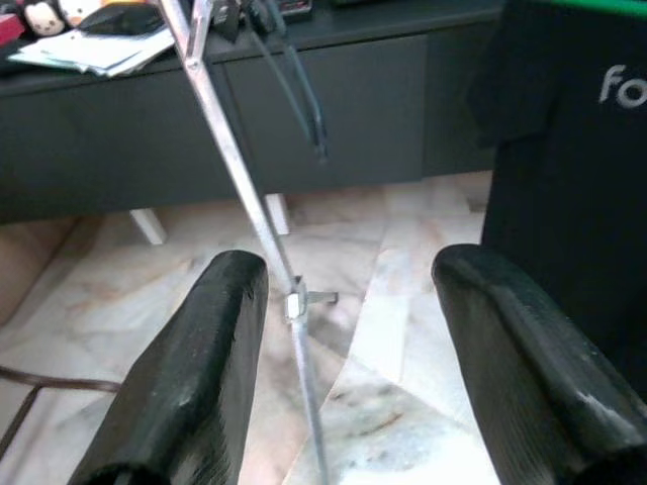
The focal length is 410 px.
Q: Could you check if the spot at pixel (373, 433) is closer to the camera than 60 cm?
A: Nope
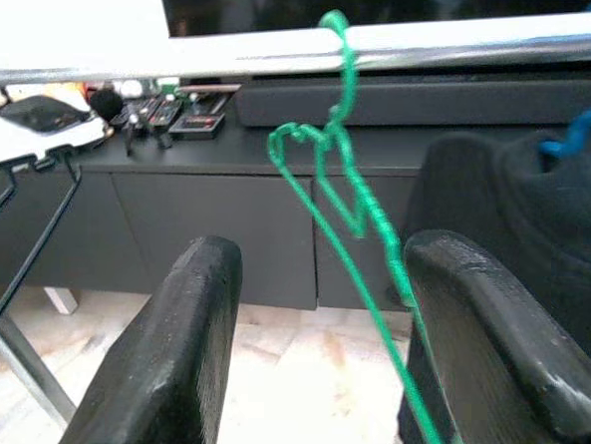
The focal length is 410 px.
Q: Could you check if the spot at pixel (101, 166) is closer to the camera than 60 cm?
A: Nope
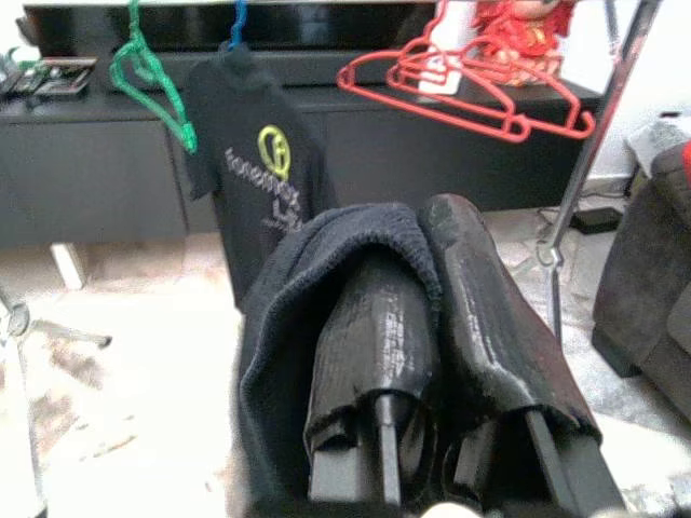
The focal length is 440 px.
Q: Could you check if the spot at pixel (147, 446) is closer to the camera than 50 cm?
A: Nope
